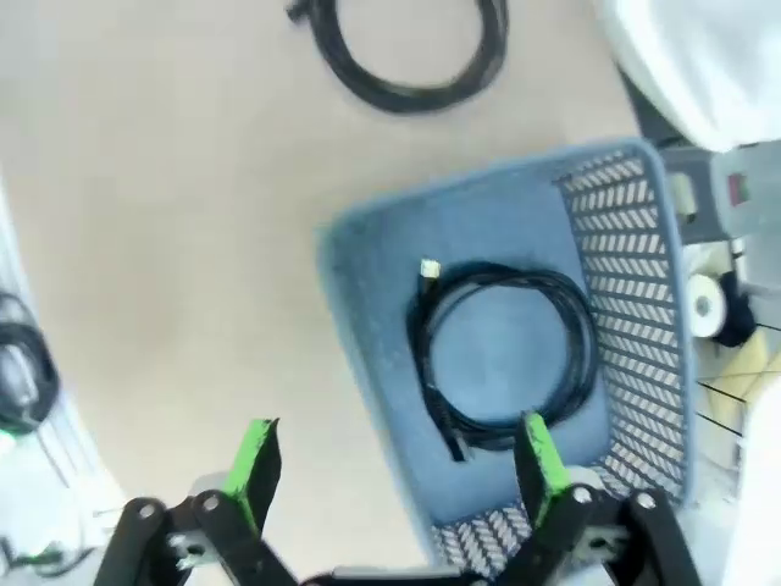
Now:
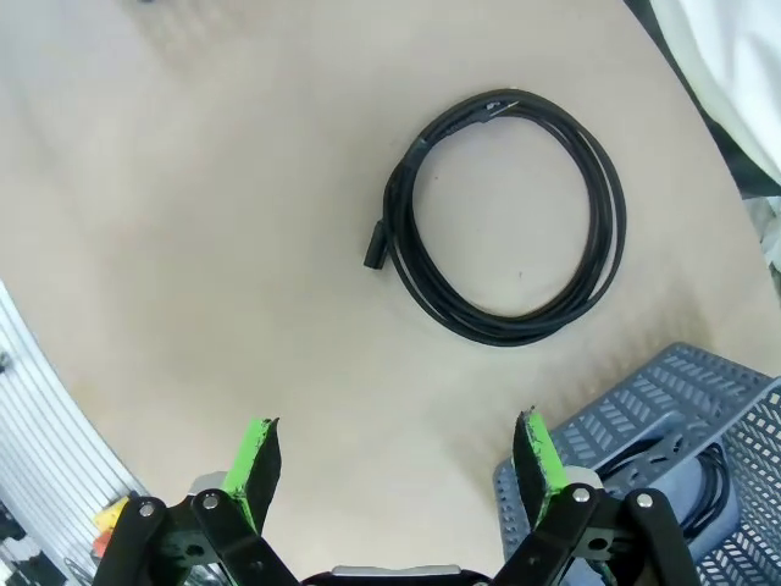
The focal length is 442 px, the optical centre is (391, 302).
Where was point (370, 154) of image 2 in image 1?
out of view
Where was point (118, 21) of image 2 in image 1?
out of view
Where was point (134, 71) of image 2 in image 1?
out of view
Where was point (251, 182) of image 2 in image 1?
out of view
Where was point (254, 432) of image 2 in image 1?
on the gripper
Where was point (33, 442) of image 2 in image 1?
out of view
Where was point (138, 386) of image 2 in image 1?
[56, 89]
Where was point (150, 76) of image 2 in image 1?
out of view
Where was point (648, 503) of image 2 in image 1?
on the gripper
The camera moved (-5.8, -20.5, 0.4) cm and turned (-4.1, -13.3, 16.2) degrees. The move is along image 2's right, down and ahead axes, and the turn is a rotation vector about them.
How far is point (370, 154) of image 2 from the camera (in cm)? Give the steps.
Same point in image 1: out of view, so can't triangulate
Depth by eye ≈ 29.1 cm
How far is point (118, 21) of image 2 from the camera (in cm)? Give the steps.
Same point in image 1: out of view, so can't triangulate
Depth by eye ≈ 27.3 cm
